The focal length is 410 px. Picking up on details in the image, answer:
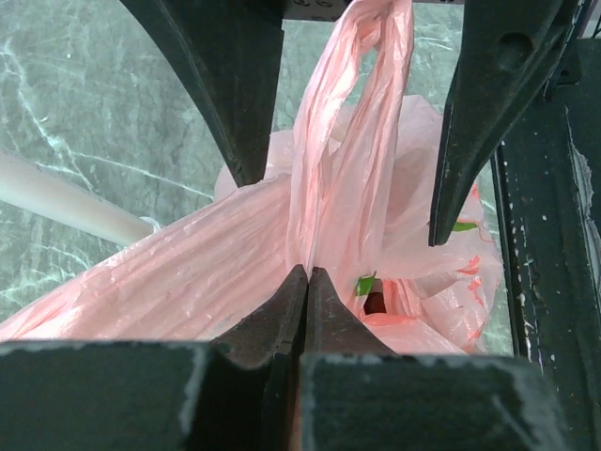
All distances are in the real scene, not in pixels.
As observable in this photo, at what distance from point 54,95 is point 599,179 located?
0.547 metres

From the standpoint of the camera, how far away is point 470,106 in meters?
0.102

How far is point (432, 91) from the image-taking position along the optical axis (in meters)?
0.389

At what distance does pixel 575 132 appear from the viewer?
354mm

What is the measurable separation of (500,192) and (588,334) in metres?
0.138

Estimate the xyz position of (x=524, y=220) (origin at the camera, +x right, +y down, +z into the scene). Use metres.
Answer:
(0.198, -0.005, 0.344)

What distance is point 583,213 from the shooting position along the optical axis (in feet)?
1.100

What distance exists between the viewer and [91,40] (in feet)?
1.511

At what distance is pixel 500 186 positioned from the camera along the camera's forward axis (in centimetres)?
35.6

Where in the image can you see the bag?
(213, 272)

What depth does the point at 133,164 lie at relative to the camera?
413 mm

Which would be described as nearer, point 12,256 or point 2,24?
point 12,256

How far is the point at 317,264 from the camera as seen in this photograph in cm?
13.8

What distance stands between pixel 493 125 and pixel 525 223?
0.283 m

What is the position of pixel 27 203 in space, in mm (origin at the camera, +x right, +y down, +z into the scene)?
(-145, -12, 225)

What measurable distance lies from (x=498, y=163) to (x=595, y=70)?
5.33 inches

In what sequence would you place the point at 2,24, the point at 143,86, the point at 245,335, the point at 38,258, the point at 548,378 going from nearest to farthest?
the point at 245,335, the point at 548,378, the point at 38,258, the point at 143,86, the point at 2,24

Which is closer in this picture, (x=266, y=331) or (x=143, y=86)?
(x=266, y=331)
